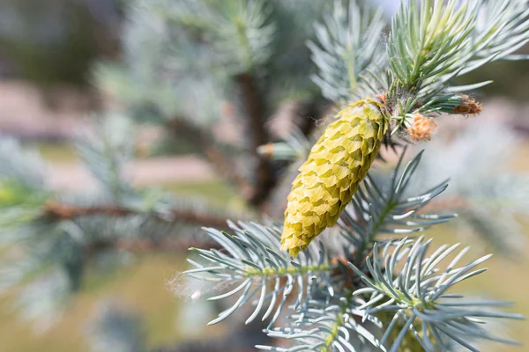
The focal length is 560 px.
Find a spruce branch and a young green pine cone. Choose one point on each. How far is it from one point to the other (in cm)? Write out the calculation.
Spruce branch: pixel (257, 268), depth ≈ 24.6 cm
Young green pine cone: pixel (332, 173), depth ≈ 23.6 cm
Difference in the image plane ≈ 5.3 cm
Depth difference = 24.6 - 23.6 = 1.0 cm
Total distance = sqrt(difference in the image plane^2 + depth difference^2) = sqrt(5.3^2 + 1.0^2) = 5.4 cm
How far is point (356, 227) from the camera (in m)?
0.27
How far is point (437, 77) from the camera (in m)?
0.24
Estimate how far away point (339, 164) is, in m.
0.23
